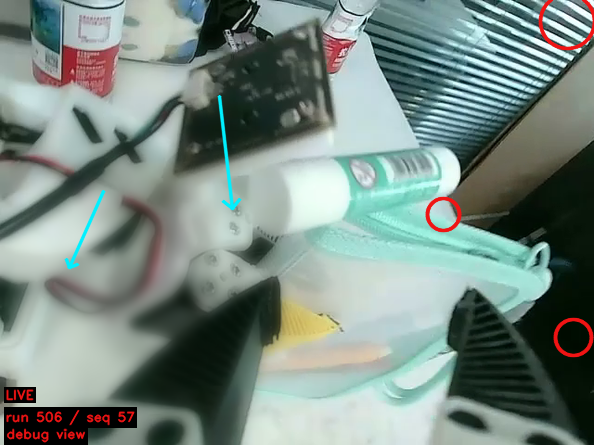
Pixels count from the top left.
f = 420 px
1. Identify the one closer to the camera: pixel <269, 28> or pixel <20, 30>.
Pixel <20, 30>
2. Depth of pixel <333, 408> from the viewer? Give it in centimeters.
Around 35.6 cm
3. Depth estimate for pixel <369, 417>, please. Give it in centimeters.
Around 36.8 cm
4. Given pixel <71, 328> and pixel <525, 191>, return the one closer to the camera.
Pixel <71, 328>
